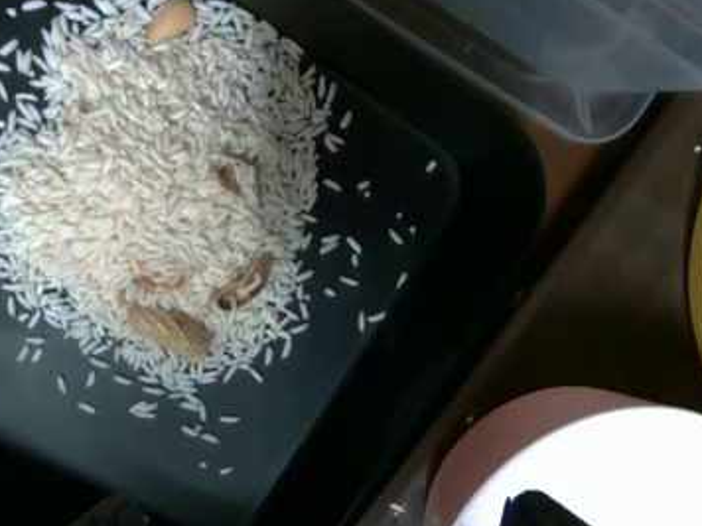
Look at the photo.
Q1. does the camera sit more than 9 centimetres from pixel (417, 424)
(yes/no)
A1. yes

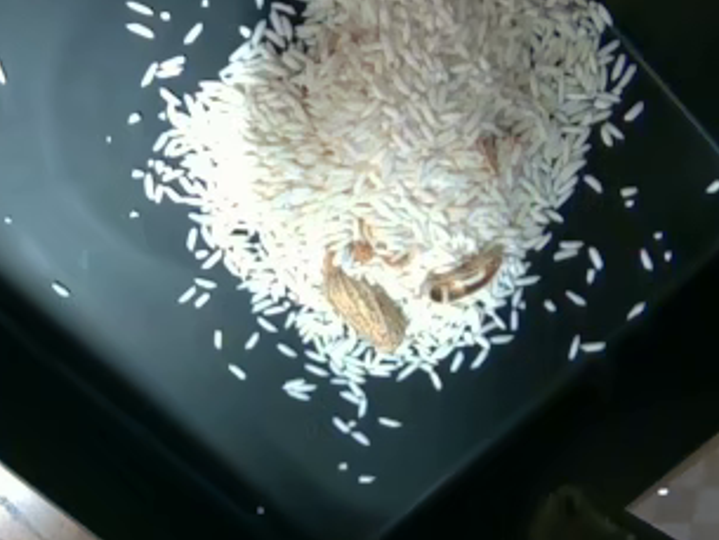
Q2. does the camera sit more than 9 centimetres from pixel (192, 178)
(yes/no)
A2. yes

